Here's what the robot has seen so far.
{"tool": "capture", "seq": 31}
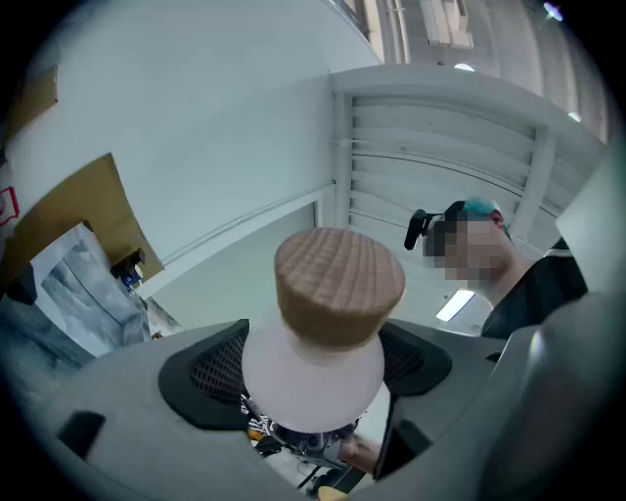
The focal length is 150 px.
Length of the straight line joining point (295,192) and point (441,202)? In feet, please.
I'd say 5.0 ft.

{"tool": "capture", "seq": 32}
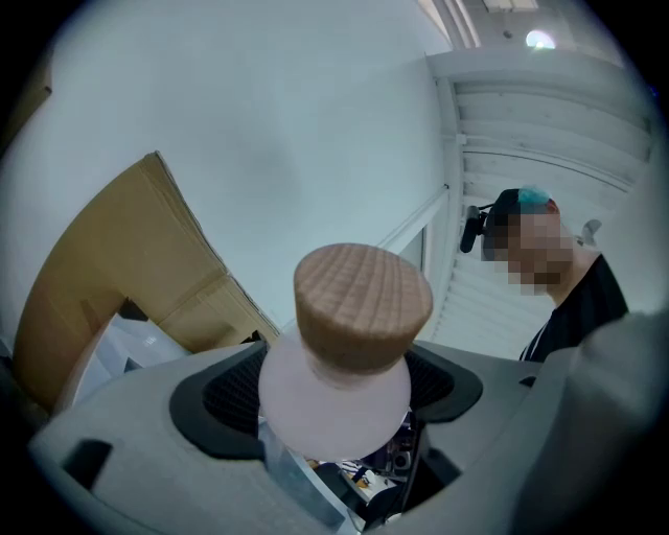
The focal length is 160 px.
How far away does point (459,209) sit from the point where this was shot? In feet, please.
About 4.4 ft.

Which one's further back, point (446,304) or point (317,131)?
Point (446,304) is more distant.

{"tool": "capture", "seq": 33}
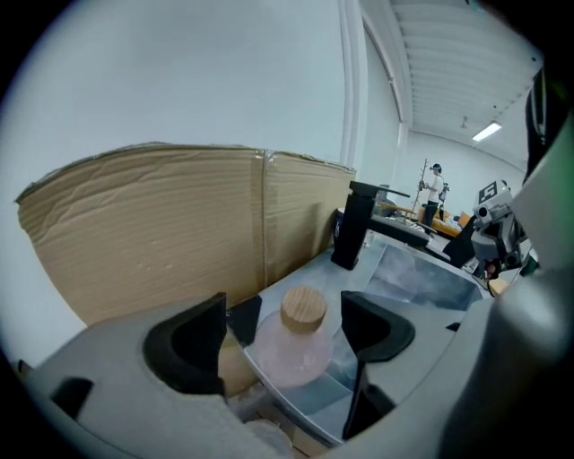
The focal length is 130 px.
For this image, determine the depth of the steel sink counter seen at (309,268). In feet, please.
Close to 0.9 ft.

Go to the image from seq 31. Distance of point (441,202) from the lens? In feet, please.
Roughly 4.1 ft.

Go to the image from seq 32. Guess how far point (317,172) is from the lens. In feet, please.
I'd say 1.4 ft.

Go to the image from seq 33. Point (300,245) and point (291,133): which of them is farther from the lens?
I'd go with point (300,245).

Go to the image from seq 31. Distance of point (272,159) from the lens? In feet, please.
Roughly 3.1 ft.

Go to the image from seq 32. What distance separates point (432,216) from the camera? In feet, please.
Its depth is about 3.6 ft.

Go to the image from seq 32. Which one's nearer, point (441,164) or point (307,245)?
Point (307,245), it seems.

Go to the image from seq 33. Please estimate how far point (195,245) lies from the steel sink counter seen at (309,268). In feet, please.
Close to 0.7 ft.

